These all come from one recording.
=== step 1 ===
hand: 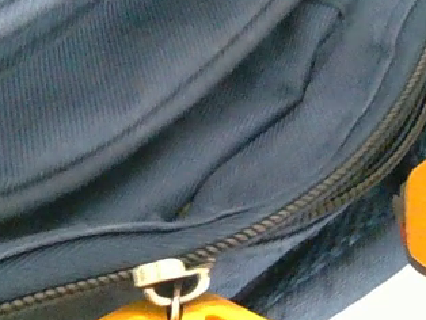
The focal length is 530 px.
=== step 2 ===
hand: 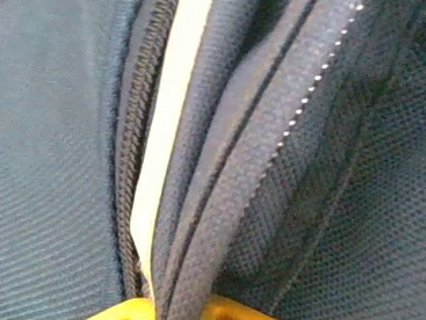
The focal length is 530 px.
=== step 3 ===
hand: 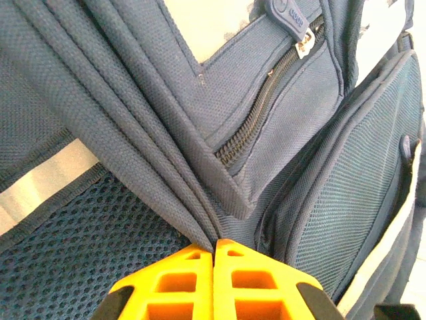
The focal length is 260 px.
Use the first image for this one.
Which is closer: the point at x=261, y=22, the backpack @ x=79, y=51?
the backpack @ x=79, y=51
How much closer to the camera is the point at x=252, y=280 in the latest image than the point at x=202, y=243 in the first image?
2.1 cm
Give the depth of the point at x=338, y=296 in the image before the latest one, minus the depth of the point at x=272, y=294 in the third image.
2.5 cm
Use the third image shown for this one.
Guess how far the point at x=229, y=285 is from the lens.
6.4 cm
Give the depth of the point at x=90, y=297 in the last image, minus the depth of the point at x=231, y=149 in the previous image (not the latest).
3.3 cm
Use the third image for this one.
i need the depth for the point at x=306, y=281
6.4 cm
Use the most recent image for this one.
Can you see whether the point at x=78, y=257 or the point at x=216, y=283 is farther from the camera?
the point at x=78, y=257
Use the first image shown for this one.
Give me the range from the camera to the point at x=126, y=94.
11.0 cm
